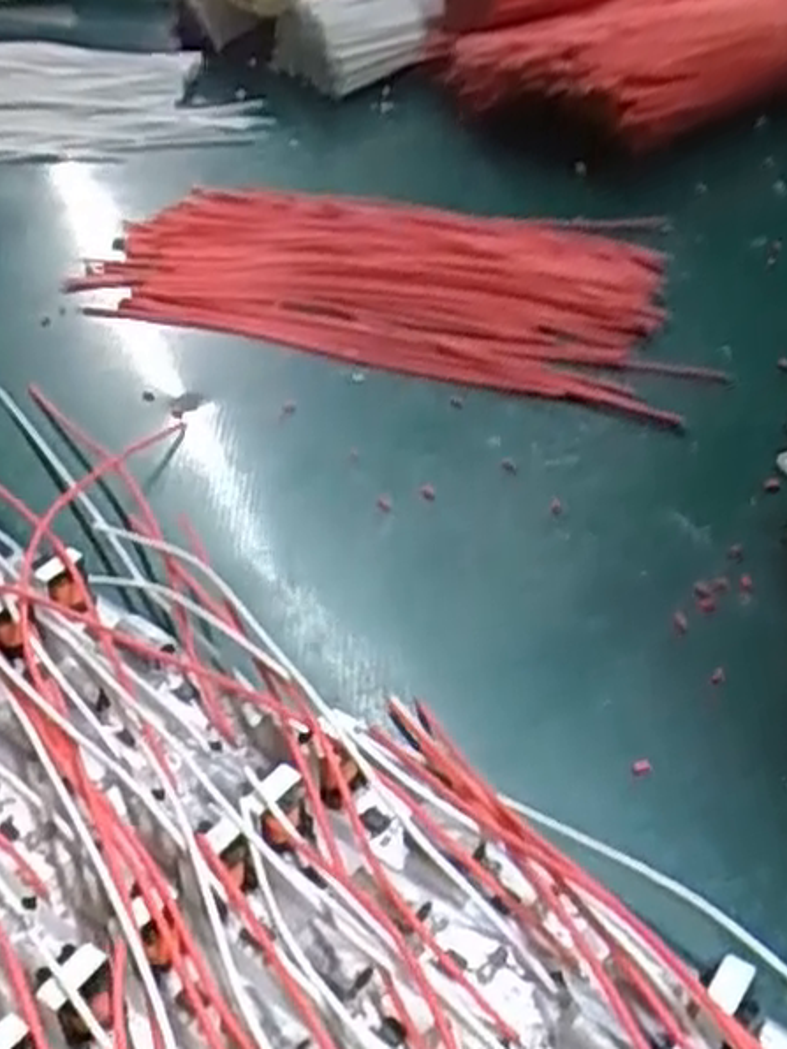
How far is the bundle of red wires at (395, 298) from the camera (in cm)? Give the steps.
Edges: (119, 256), (725, 377)
Real size ~ 17.4 cm
Apparent size = sqrt((725 - 119)**2 + (377 - 256)**2) = 618 px
Focal length ~ 1250 px
Distance from the camera = focal length * real size / apparent size = 1250 * 17.4 / 618 = 35.2 cm
